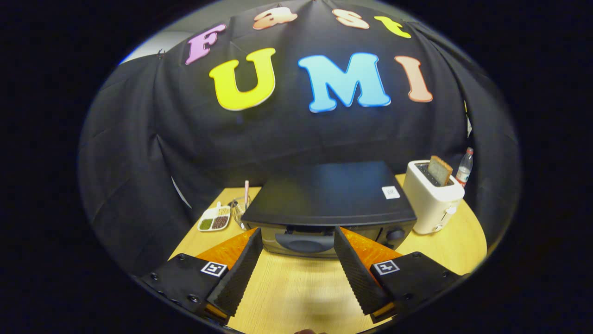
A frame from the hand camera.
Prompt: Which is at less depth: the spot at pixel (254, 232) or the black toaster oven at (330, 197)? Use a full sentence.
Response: Comparing the spot at pixel (254, 232) and the black toaster oven at (330, 197), the smaller distance from the camera belongs to the spot at pixel (254, 232).

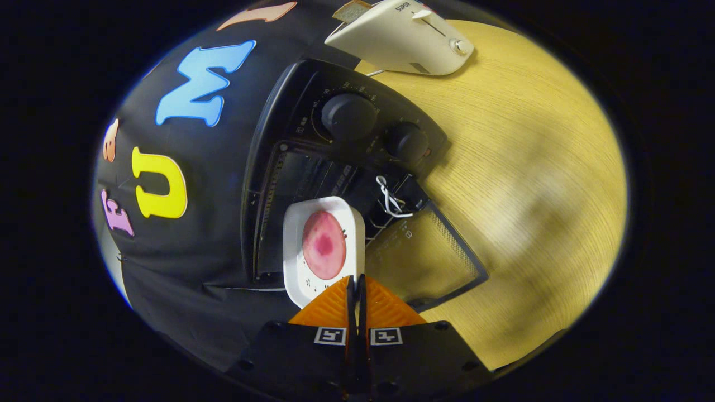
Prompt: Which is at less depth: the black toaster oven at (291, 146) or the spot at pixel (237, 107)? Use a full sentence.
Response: Comparing the black toaster oven at (291, 146) and the spot at pixel (237, 107), the smaller distance from the camera belongs to the black toaster oven at (291, 146).

